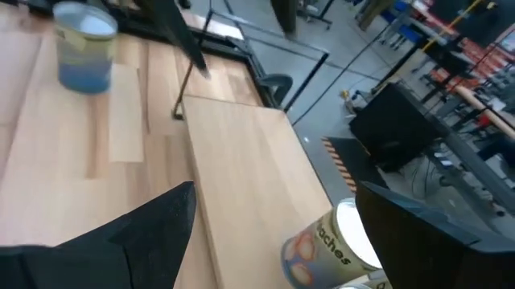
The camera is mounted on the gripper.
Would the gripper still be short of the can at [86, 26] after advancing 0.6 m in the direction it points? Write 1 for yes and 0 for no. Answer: 0
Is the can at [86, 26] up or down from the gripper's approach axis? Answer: Move up.
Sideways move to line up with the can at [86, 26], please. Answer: Approximately 8.6 in left.
